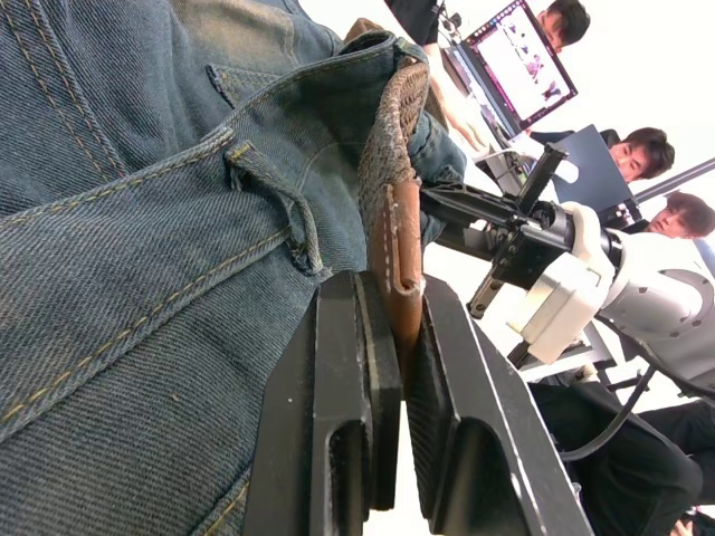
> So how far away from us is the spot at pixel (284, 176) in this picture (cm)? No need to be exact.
17 centimeters
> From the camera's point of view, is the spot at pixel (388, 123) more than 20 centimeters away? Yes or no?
No
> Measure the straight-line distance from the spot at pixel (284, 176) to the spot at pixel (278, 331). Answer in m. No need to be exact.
0.06 meters
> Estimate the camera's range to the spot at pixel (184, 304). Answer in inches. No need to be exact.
5 inches
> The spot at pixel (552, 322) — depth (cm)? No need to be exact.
21 centimeters
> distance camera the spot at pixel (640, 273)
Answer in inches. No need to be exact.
10 inches
